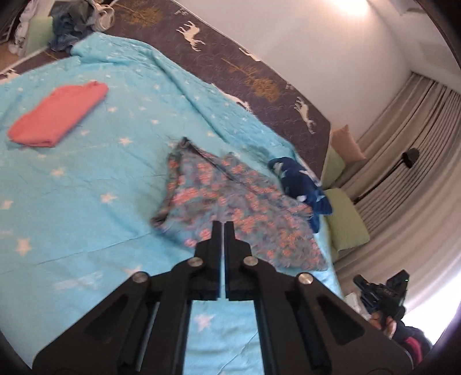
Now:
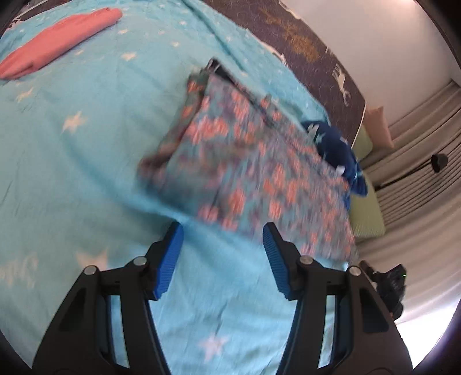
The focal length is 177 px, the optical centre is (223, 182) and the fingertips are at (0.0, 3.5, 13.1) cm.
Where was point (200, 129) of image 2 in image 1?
[180, 198]
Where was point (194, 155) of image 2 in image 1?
[178, 214]
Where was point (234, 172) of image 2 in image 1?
[201, 220]
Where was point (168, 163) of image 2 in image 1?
[165, 220]
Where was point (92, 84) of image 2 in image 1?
[106, 169]
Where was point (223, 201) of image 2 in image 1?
[197, 236]
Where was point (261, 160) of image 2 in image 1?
[221, 208]
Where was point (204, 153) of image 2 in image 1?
[183, 212]
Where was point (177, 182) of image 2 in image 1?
[172, 229]
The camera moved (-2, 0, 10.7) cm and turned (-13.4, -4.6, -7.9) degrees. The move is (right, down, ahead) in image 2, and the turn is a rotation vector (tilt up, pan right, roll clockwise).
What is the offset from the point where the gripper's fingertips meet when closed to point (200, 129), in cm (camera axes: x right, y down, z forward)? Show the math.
Match in image 1: (180, 198)
Lens distortion: small
Corrected for the turn = (180, 198) rotated by (13.4, 4.6, 7.9) degrees = (196, 151)
Shift in y = 151 - 129 = 22 px
Pixels from centre = 151 - 182 = -31 px
Depth = (focal length * move down - pixels from centre * move ahead) / shift = (177 * 0 - (-31) * 10.7) / 22 = (0 - (-331.7)) / 22 = 331.7 / 22 = 15.1 cm
Right of the camera ≈ -2.0 cm
Down from the camera ≈ -4.7 cm
From the fingertips = (right, down, depth) - fingertips = (-2.0, -4.7, 15.1) - (0.0, 3.5, 13.1) = (-2.0, -8.2, 2.0) cm
Would closing now pinch that exact spot? no
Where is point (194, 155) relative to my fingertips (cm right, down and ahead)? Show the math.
Match in image 1: (178, 214)
Lens distortion: too large to triangulate
Estimated depth ≈ 13.6 cm
Right of the camera = (x - centre x) * depth / focal length = (194 - 223) * 13.6 / 177 = -2.2 cm
Down from the camera = (y - centre y) * depth / focal length = (155 - 182) * 13.6 / 177 = -2.1 cm
From the fingertips = (right, down, depth) - fingertips = (-2.2, -2.1, 13.6) - (0.0, 3.5, 13.1) = (-2.2, -5.6, 0.5) cm
Would closing now pinch that exact spot? no
